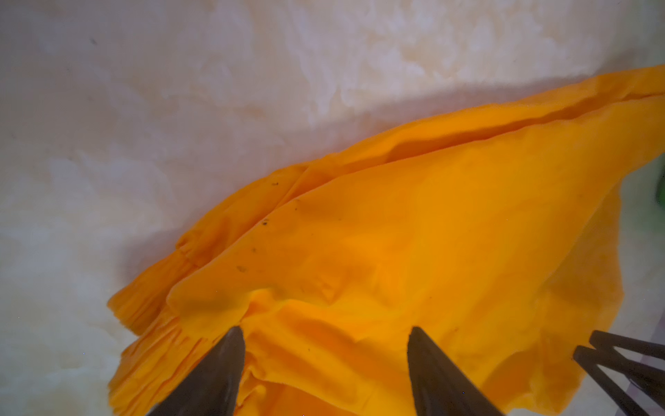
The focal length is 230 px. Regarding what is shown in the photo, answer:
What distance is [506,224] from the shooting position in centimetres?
20.9

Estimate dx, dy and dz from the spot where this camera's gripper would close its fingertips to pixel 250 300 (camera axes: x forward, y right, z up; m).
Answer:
(0.043, -0.044, 0.000)

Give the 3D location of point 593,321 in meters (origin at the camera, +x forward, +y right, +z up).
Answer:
(0.260, 0.301, -0.118)

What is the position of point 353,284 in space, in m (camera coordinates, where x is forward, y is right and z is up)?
(0.146, 0.018, -0.045)

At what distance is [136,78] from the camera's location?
0.123m

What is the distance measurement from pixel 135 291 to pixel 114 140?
77 mm

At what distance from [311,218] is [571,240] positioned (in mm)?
291

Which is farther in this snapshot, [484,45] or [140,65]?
[484,45]

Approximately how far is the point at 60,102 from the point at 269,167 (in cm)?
10.6

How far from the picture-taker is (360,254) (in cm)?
14.9

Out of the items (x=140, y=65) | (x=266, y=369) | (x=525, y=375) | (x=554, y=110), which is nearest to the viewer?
(x=140, y=65)

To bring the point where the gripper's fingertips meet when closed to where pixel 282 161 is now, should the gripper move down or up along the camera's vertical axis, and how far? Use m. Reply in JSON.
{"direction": "up", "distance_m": 0.079}

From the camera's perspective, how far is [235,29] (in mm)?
132

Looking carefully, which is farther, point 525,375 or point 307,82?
point 525,375

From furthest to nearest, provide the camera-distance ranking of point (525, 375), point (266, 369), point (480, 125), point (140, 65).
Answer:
1. point (525, 375)
2. point (480, 125)
3. point (266, 369)
4. point (140, 65)

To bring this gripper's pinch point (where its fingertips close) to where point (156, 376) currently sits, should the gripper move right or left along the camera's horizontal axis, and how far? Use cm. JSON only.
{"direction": "left", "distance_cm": 8.6}

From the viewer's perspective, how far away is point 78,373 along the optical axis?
0.143m

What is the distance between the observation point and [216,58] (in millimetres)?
132

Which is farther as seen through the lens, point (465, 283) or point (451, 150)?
point (465, 283)

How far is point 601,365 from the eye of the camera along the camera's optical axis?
19.6 centimetres

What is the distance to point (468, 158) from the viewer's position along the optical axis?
16.9 centimetres

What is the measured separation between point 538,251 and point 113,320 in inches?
13.98

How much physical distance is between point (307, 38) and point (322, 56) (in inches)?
0.50

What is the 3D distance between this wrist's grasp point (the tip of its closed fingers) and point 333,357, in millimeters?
91

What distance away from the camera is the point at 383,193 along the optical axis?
0.480 feet

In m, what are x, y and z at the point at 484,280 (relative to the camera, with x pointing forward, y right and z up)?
(0.215, 0.148, -0.063)

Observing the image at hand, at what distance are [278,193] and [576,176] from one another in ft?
0.923
